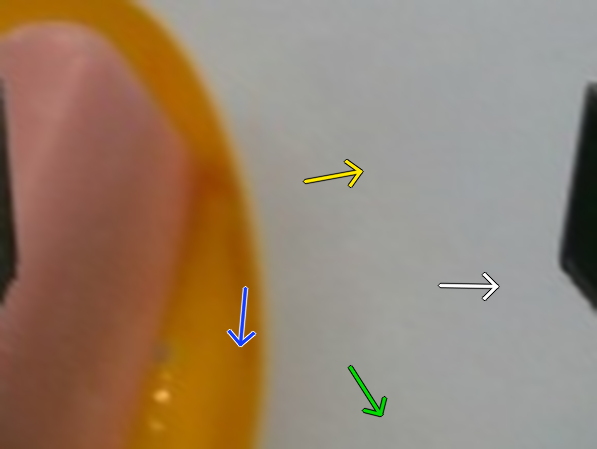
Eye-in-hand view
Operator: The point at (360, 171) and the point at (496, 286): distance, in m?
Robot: 0.044
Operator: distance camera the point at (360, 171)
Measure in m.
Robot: 0.231
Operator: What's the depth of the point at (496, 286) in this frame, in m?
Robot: 0.224
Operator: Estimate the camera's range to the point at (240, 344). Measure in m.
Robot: 0.202
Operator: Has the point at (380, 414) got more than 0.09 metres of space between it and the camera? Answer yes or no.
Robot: yes
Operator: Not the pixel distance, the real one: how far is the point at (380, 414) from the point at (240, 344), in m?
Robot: 0.036
